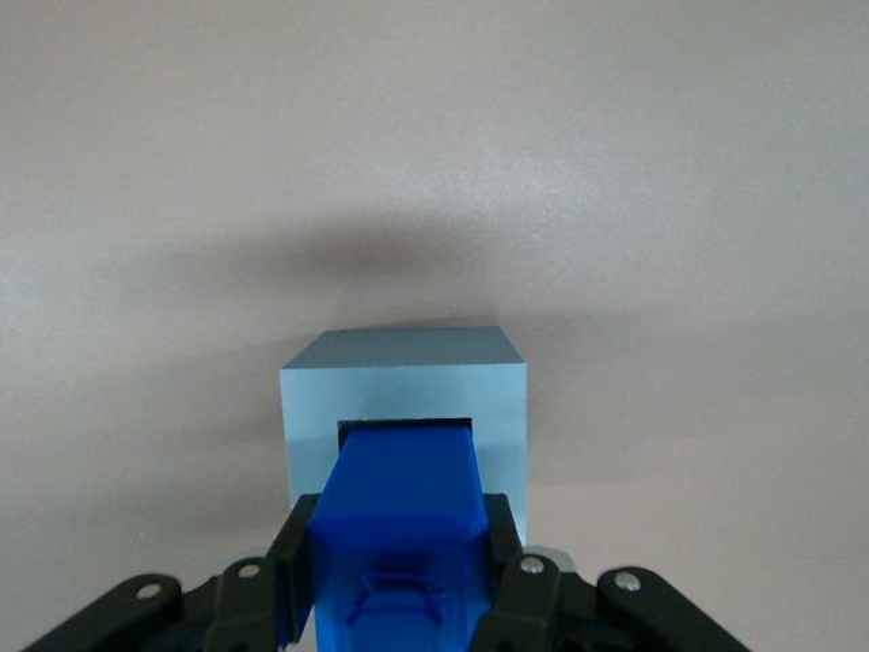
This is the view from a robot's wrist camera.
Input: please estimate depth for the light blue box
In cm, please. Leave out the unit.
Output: 19.1
